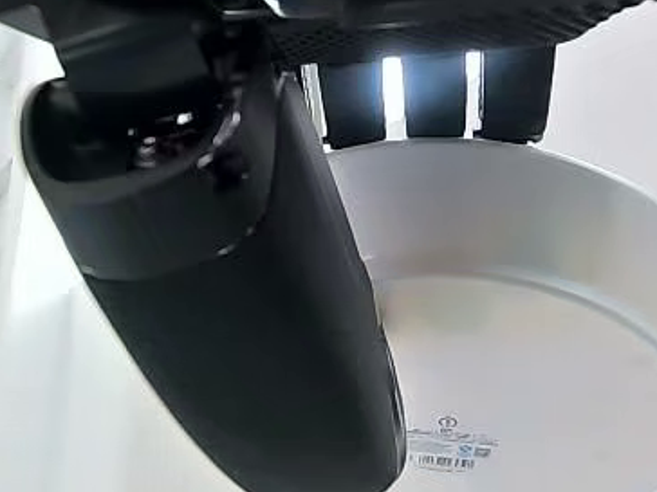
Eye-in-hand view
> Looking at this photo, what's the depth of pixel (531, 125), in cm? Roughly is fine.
~12 centimetres
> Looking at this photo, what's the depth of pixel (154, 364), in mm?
~65 millimetres
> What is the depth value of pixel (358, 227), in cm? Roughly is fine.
~11 centimetres
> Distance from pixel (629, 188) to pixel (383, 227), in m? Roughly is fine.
~0.06 metres
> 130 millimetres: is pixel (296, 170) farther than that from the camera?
Nope
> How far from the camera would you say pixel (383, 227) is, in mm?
~110 millimetres
